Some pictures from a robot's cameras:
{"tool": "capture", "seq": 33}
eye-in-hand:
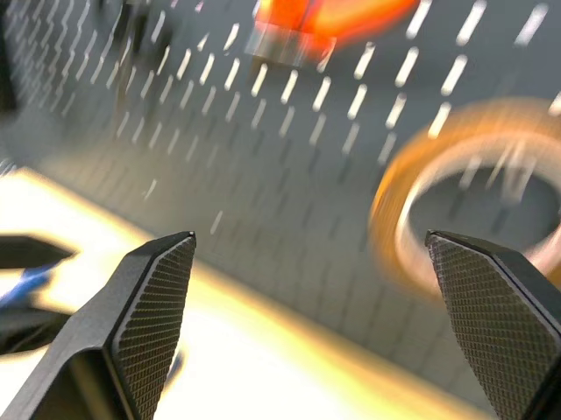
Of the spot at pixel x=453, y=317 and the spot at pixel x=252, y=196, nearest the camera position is the spot at pixel x=453, y=317.
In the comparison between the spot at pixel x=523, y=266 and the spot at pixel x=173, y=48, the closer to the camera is the spot at pixel x=523, y=266.
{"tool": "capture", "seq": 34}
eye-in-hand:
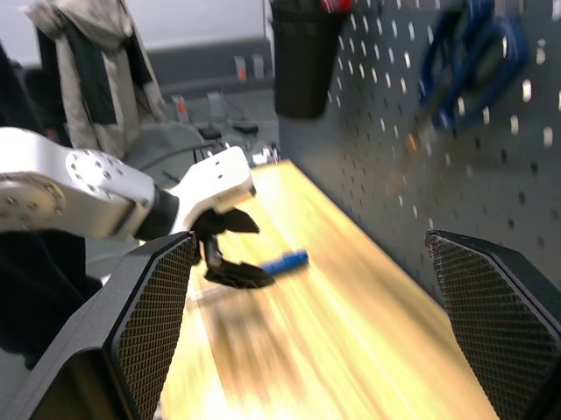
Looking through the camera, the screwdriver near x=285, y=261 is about 41.9 centimetres away.
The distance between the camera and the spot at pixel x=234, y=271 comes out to 33.1 centimetres.
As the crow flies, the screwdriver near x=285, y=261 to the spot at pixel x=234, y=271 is 10.1 centimetres.
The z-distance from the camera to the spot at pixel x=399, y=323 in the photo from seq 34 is 34.8 centimetres.
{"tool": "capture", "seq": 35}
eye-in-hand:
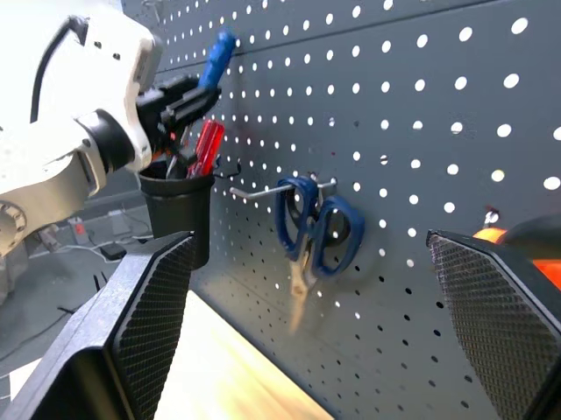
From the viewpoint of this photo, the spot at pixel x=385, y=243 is 25.0 centimetres away.
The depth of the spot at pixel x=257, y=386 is 42.9 centimetres.
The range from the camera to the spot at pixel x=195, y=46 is 38.6 centimetres.
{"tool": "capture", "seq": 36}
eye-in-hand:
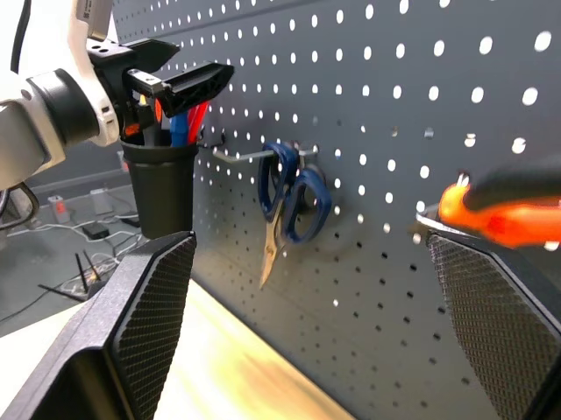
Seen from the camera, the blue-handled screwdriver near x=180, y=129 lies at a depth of 33.8 centimetres.
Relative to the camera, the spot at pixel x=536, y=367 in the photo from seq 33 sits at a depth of 6.2 centimetres.
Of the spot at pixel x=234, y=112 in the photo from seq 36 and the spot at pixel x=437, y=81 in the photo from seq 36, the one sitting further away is the spot at pixel x=234, y=112 in the photo from seq 36.
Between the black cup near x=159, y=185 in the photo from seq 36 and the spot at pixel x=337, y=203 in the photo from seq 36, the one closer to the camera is the spot at pixel x=337, y=203 in the photo from seq 36.
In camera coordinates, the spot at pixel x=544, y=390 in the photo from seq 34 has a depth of 6.2 centimetres.
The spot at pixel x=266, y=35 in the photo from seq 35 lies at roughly 28.9 centimetres from the camera.
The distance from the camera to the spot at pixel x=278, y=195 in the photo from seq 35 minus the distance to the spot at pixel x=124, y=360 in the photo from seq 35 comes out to 22.9 centimetres.
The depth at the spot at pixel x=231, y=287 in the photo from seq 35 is 50.0 centimetres.
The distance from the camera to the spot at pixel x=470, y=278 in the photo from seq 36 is 8.4 centimetres.
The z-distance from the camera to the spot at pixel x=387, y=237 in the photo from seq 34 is 42.2 centimetres.
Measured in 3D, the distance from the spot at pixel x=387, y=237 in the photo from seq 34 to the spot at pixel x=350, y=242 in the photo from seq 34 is 5.1 centimetres.
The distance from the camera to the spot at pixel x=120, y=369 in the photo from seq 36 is 6.1 centimetres.
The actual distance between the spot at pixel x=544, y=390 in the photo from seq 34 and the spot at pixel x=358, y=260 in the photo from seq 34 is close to 36.9 centimetres.
